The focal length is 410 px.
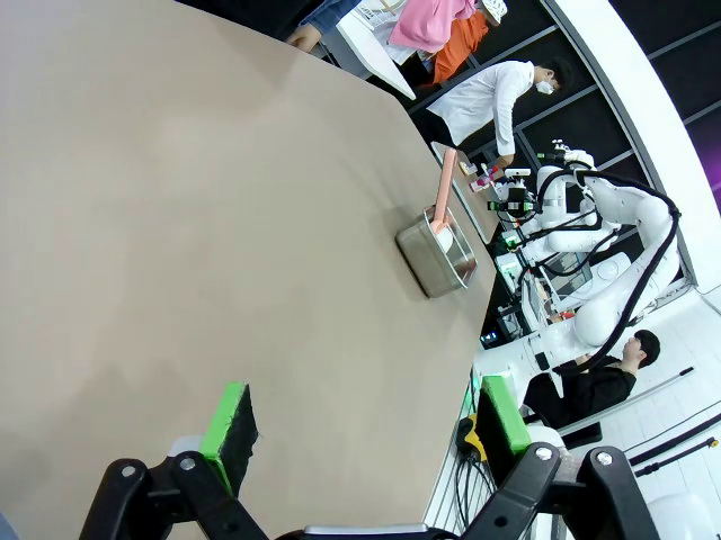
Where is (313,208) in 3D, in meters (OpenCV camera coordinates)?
(-0.047, -0.070, 0.417)

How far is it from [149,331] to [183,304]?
0.033m

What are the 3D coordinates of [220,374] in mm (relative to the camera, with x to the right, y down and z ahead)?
(-83, 59, 232)

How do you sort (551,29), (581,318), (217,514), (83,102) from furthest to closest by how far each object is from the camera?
(551,29), (581,318), (83,102), (217,514)

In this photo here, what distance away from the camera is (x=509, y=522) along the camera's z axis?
0.072 metres

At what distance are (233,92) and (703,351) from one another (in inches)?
160.97

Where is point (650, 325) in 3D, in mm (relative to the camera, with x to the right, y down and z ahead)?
(3251, 551, 3738)

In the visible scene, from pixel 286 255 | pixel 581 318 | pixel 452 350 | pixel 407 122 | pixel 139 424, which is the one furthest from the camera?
pixel 407 122

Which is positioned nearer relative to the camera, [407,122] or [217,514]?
[217,514]

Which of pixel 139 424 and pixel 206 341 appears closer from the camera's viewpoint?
pixel 139 424

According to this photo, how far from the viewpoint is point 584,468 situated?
0.089 meters

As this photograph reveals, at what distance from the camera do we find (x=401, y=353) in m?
0.432

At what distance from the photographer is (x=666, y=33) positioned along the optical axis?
9.993 feet

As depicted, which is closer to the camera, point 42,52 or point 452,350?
point 42,52

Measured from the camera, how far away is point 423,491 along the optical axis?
0.345 meters

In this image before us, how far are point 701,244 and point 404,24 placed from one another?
410.6 centimetres

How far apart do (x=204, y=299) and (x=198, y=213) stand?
6.9 cm

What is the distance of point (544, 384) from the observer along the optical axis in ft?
7.458

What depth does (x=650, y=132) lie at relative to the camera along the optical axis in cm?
348.9

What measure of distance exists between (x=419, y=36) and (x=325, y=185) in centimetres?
171.9

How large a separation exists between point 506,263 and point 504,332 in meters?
1.065

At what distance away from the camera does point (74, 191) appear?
0.193 meters

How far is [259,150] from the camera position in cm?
37.9
